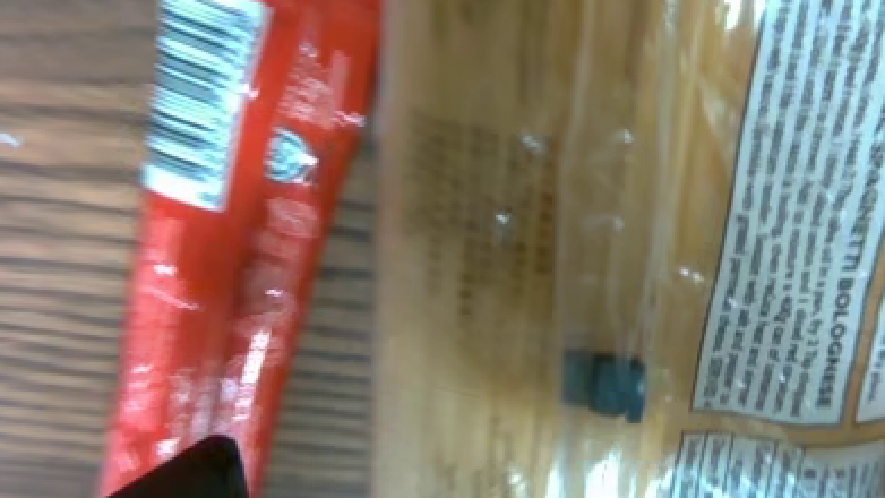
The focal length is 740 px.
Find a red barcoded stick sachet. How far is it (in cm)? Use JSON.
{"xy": [268, 7], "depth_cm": 10.7}
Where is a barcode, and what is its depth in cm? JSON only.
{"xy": [213, 19], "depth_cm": 10.7}
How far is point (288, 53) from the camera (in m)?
0.108
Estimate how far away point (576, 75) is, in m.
0.080
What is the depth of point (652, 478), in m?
0.093
